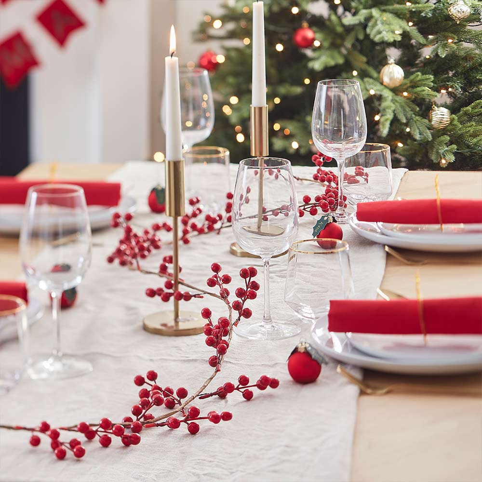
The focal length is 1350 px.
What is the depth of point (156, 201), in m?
2.367
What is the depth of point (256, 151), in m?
1.830
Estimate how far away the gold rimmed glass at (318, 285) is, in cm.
158.3
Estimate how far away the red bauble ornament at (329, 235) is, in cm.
174.3
